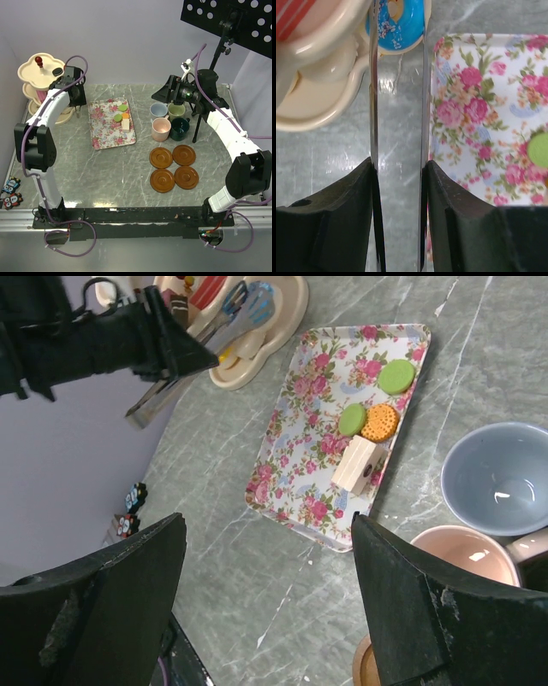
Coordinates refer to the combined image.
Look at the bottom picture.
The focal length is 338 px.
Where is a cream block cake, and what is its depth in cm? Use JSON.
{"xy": [359, 463], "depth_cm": 40.0}
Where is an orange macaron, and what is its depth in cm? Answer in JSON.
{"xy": [378, 422], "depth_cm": 41.3}
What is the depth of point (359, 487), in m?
0.410
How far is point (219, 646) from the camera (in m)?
0.529
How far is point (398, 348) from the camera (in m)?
0.430
